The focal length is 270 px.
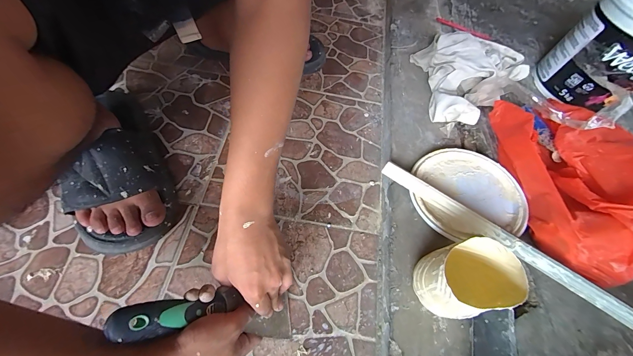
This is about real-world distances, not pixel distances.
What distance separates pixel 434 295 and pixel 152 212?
37.5cm

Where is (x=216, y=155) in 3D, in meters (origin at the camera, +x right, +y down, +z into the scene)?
(-0.176, -0.040, 0.483)

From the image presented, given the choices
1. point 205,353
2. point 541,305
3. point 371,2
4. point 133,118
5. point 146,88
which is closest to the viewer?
point 205,353

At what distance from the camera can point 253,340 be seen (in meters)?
0.31

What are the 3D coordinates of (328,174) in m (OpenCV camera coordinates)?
(0.022, -0.006, 0.489)

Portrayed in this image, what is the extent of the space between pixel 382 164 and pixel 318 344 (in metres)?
0.31

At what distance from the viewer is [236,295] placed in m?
0.32

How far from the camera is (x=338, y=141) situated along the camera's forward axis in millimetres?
531

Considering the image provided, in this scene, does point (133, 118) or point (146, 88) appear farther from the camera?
point (146, 88)

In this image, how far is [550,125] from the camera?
48.9 cm

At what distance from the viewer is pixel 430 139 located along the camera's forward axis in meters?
0.52

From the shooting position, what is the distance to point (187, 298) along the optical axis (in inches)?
10.81

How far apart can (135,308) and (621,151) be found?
0.64 m

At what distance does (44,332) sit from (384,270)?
368 mm

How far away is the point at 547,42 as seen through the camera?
0.71 meters

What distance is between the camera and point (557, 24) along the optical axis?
0.77m

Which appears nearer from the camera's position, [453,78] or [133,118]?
[133,118]

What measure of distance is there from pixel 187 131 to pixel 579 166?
25.86 inches

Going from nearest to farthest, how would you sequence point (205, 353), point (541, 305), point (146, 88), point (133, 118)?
point (205, 353)
point (541, 305)
point (133, 118)
point (146, 88)

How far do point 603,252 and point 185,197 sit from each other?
0.59 m

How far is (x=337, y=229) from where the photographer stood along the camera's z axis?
0.44m

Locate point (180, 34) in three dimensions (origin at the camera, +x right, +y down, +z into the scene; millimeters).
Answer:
(-158, -166, 318)

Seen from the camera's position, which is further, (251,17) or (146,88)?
(146,88)
